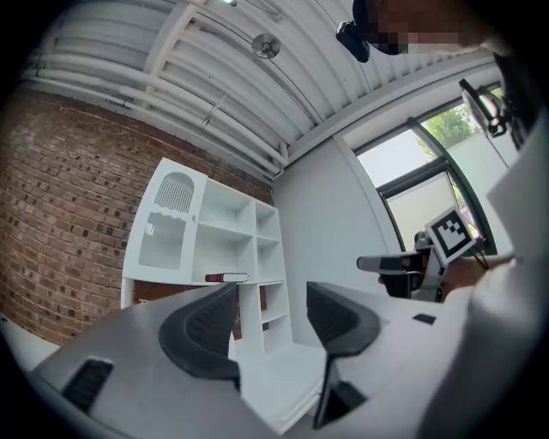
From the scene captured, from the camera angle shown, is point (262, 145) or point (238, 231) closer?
point (238, 231)

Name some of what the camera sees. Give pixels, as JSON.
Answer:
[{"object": "window", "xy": [400, 158]}]

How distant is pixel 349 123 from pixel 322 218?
4.121 feet

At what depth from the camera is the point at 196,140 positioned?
1.158m

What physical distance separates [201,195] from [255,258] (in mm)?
535

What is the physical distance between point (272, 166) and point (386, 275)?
1602 millimetres

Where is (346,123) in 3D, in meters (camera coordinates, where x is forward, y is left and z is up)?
(1.252, -0.899, 1.169)

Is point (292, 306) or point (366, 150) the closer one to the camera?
point (292, 306)

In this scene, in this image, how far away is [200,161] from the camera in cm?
116.9

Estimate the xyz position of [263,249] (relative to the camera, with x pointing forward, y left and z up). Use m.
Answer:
(1.216, 0.096, -0.300)

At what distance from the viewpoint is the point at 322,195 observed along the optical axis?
4.428 feet

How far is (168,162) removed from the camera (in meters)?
0.602

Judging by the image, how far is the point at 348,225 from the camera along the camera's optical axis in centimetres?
106.6

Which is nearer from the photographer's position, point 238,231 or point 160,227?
point 160,227

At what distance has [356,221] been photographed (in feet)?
3.362

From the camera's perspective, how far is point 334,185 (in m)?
1.266

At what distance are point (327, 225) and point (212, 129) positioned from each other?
4.809ft

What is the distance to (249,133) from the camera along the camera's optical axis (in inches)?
44.86
